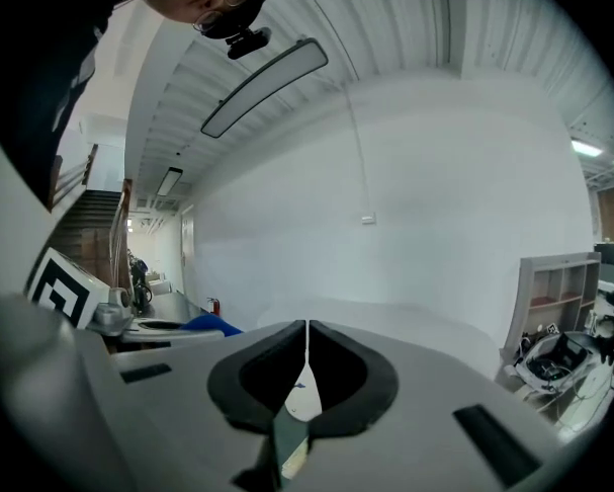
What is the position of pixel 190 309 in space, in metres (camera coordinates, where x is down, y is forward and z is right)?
(1.384, 2.738, -2.526)

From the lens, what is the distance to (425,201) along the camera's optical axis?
0.786 m

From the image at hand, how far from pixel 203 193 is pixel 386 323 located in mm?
3041

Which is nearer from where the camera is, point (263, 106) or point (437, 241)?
point (437, 241)

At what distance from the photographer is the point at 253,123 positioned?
4.646ft

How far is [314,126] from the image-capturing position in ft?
3.814

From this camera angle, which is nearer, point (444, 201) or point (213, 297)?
point (444, 201)

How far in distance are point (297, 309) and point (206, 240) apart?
1866mm

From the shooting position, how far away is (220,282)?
1.990 metres

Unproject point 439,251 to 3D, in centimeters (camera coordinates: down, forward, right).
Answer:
(3.6, 75.4, 79.6)

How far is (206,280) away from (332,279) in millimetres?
2176

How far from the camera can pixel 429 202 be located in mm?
774

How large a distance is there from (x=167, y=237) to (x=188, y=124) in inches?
161.86

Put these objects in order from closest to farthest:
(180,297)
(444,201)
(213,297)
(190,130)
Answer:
(444,201) < (190,130) < (213,297) < (180,297)

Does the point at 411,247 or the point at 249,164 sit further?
the point at 249,164

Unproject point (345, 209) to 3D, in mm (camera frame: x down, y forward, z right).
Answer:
(-263, 1059, 274)

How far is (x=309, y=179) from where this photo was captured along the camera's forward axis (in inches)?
47.37

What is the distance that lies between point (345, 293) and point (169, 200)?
431.4 cm

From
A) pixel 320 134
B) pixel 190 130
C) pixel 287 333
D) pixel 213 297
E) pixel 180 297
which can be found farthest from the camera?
pixel 180 297

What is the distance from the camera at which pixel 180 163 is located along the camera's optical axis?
1.863 m

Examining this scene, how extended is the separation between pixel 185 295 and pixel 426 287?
14.081 ft

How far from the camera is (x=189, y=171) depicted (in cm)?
217.0

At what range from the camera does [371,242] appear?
97.4 centimetres
